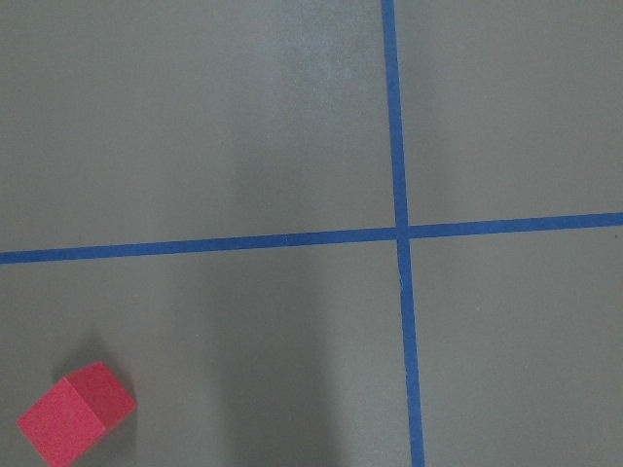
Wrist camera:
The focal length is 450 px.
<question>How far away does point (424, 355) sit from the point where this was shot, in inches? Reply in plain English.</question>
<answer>The distance between the lens and point (424, 355) is 13.8 inches.</answer>
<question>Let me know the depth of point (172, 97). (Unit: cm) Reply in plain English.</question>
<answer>The z-distance from the camera to point (172, 97) is 37.7 centimetres.</answer>
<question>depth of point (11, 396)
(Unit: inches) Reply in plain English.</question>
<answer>Point (11, 396) is at a depth of 14.8 inches.</answer>
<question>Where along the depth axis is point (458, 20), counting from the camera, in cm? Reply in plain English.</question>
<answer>Along the camera's viewing axis, point (458, 20) is 36.0 centimetres out.</answer>
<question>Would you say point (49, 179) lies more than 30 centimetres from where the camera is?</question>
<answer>Yes</answer>
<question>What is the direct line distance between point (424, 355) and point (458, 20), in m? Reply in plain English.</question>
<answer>The distance from point (424, 355) to point (458, 20) is 0.268 metres.</answer>
